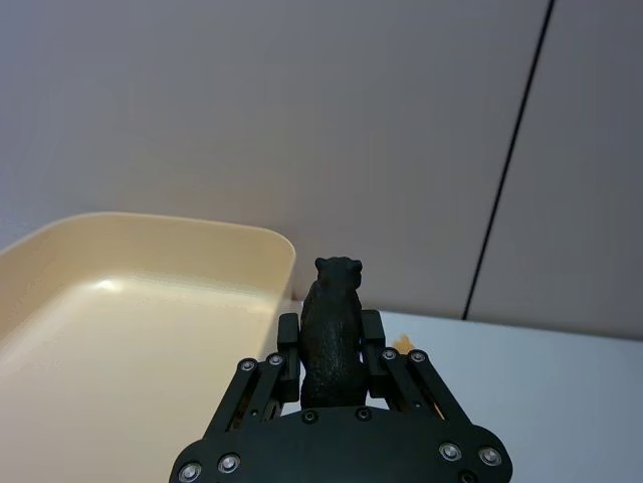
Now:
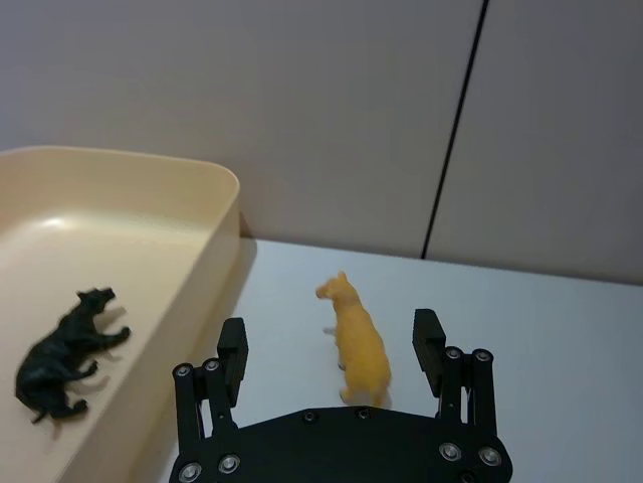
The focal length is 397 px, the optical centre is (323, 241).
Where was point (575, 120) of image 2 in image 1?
[609, 189]
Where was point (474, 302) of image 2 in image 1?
[523, 363]
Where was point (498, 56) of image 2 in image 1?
[539, 134]
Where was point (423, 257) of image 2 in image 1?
[464, 317]
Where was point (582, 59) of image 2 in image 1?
[614, 137]
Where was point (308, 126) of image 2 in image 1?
[360, 194]
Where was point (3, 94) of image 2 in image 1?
[71, 164]
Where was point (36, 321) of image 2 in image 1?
[94, 386]
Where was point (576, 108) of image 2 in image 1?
[610, 178]
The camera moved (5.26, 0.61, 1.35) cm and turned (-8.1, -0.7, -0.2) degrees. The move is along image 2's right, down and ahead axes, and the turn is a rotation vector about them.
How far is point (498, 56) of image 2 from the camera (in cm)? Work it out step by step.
In image 1: (539, 134)
Lens distortion: small
Corrected for the turn = (539, 134) rotated by (8.1, 0.7, 0.2) degrees = (557, 71)
Shift in x = 557 − 498 = 59 px
Pixels from centre = 557 − 323 = 234 px
Depth = (focal length × move right − pixels from centre × move ahead) / shift = (397 × 5.26 − 234 × 1.35) / 59 = (2088.22 − 315.9) / 59 = 1772.32 / 59 = 30.0 cm
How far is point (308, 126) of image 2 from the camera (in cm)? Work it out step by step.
In image 1: (360, 194)
Lens distortion: small
Corrected for the turn = (360, 194) rotated by (8.1, 0.7, 0.2) degrees = (366, 136)
Shift in x = 366 − 308 = 58 px
Pixels from centre = 366 − 323 = 43 px
Depth = (focal length × move right − pixels from centre × move ahead) / shift = (397 × 5.26 − 43 × 1.35) / 58 = (2088.22 − 58.05) / 58 = 2030.17 / 58 = 35.0 cm
